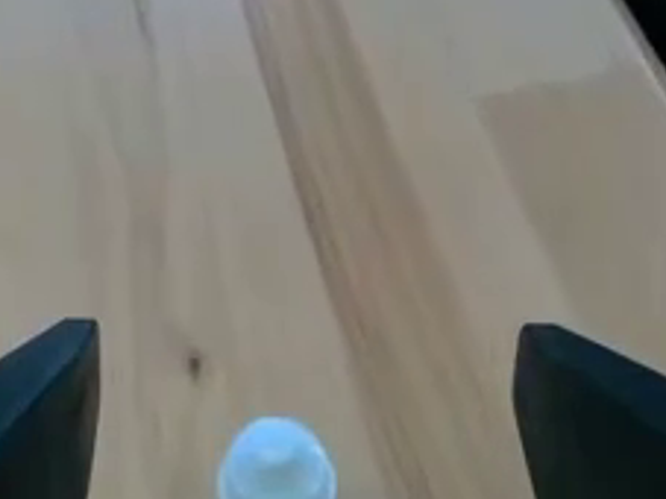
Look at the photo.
How much farther from the viewer is the point at x=236, y=368 than the point at x=602, y=421? Spell it out.
four inches
What's the camera's distance to the point at x=168, y=409? Spell it out.
seven inches
From where this photo was taken, how far away is the point at x=482, y=356? Spell it out.
eight inches
The point at x=33, y=121 closer than 17 inches to the lens?
yes
Is it more than 5 inches from the camera to the point at x=303, y=418?
yes
